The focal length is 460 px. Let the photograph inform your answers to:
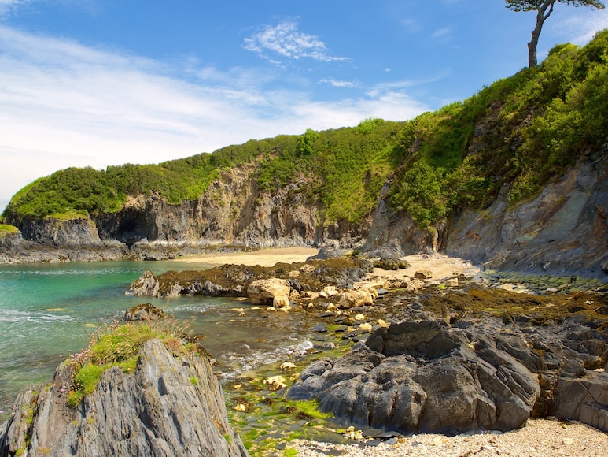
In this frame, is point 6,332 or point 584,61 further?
point 584,61

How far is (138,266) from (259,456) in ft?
161

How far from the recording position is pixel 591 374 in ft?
30.7

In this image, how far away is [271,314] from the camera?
897 inches

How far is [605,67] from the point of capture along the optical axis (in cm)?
3026

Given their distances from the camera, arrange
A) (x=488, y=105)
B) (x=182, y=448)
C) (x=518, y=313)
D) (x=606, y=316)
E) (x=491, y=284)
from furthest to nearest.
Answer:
(x=488, y=105) > (x=491, y=284) > (x=518, y=313) > (x=606, y=316) > (x=182, y=448)

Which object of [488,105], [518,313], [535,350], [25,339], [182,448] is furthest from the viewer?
[488,105]

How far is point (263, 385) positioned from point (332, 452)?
4329 millimetres

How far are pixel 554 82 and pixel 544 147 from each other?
8702 millimetres

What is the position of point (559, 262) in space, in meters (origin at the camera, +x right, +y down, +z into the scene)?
(13.68, 1.83, 24.00)

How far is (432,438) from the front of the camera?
8.48 m

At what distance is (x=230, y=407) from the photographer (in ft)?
35.3

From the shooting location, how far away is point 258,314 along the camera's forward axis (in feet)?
75.2

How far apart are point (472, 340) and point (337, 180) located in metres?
69.3

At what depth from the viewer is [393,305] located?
22426 millimetres

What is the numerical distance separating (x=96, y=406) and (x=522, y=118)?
40247 millimetres

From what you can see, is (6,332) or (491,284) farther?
(491,284)

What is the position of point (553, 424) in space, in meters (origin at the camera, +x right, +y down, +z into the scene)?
(4.73, 3.71, 8.52)

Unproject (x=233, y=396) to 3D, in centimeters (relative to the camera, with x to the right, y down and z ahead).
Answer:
(-177, 423, 1154)

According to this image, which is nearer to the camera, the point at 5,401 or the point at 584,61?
the point at 5,401

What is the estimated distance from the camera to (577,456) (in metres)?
7.24

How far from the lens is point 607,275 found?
20217 millimetres

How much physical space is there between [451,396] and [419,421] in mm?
811
